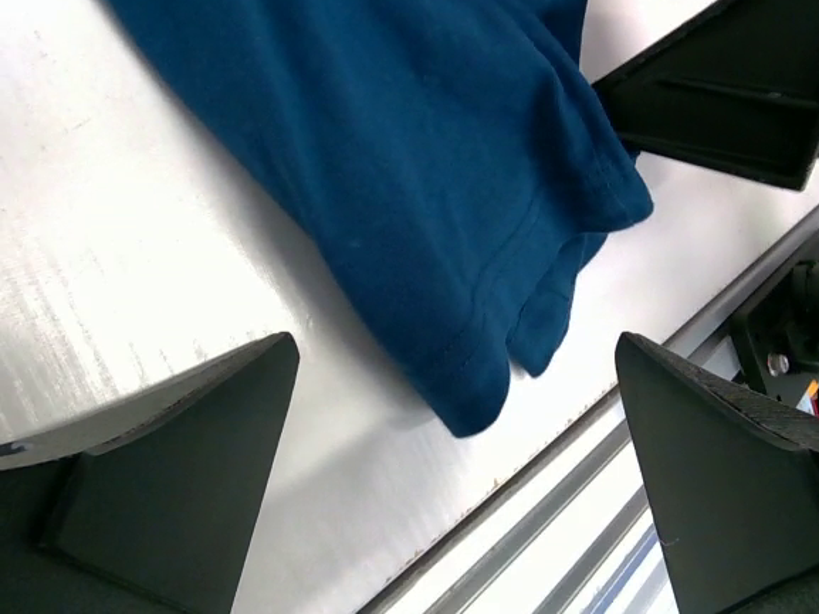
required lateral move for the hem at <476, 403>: Right
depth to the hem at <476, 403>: 15.9 cm
